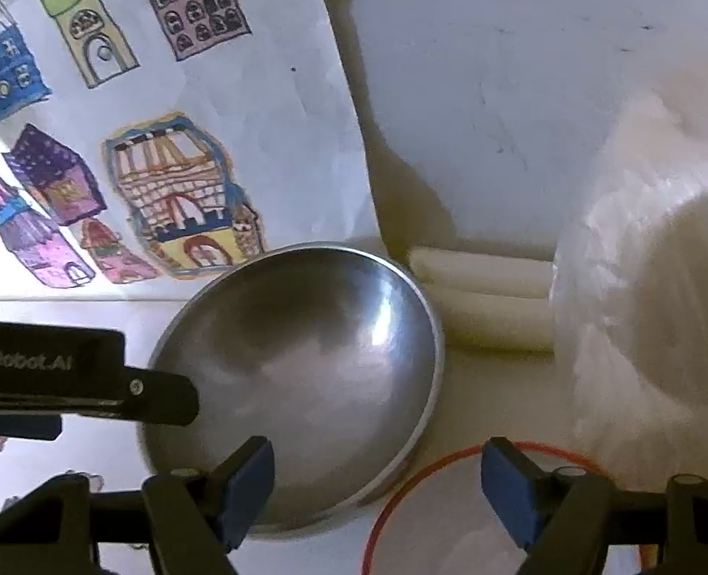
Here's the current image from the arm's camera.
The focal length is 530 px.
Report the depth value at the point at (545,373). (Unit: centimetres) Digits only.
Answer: 21.7
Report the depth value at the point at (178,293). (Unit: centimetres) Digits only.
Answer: 31.0
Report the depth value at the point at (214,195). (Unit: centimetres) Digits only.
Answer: 24.5
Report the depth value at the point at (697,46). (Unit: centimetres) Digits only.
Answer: 13.5
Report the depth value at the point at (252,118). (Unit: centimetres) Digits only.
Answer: 20.7
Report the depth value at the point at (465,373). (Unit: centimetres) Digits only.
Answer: 22.9
